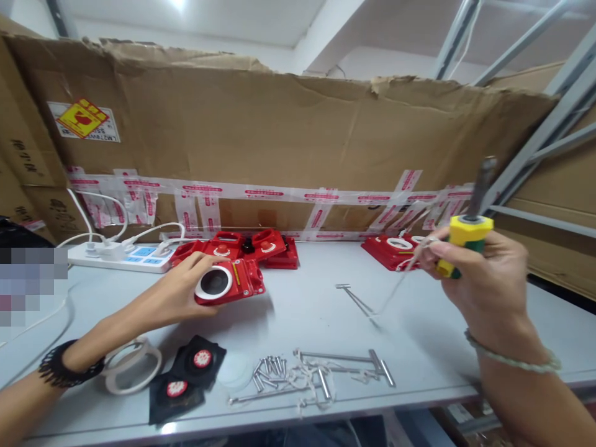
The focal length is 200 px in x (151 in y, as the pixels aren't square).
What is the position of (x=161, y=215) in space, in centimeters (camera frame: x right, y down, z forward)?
(-32.5, -2.5, 42.6)

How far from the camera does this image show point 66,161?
12.95 inches

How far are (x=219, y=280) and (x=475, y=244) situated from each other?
0.880 feet

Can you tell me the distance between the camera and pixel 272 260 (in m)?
0.44

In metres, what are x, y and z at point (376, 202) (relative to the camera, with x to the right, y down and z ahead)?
(0.187, -0.070, 0.506)

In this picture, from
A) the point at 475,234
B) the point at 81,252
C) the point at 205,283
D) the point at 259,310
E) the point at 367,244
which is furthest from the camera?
the point at 367,244

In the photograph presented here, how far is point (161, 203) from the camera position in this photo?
0.41m

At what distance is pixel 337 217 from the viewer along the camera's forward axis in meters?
0.53

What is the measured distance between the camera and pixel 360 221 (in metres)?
0.56

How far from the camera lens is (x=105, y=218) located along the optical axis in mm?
405

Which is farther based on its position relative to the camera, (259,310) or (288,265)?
(288,265)

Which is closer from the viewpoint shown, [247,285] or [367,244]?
[247,285]

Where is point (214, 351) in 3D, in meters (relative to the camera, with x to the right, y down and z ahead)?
(-0.107, 0.214, 0.239)

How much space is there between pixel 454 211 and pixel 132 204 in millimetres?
849

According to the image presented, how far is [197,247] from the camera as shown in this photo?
1.305 feet

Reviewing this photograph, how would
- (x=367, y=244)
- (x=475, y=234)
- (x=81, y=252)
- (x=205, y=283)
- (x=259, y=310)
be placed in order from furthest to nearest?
(x=367, y=244), (x=81, y=252), (x=259, y=310), (x=205, y=283), (x=475, y=234)

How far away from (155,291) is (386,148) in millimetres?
508

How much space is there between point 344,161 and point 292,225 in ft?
0.76

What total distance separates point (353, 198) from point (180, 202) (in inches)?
15.73

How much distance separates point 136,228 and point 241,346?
1.379 ft

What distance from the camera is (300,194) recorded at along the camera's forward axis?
0.44 m

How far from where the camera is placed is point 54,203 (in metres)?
0.36
